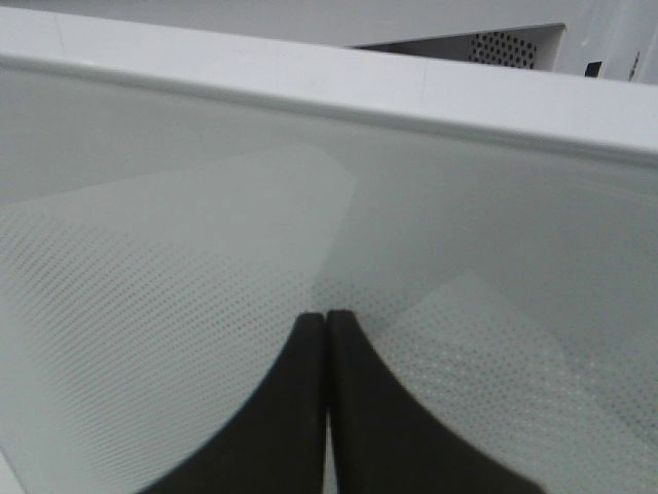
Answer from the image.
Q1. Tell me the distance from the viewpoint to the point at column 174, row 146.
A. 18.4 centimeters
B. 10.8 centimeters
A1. B. 10.8 centimeters

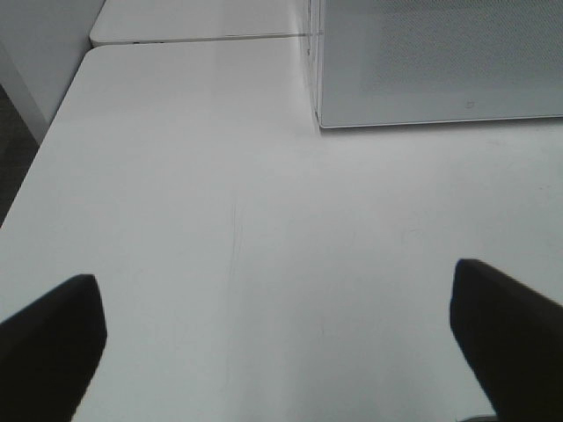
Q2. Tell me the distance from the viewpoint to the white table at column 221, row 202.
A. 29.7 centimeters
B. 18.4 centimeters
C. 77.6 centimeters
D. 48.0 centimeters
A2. D. 48.0 centimeters

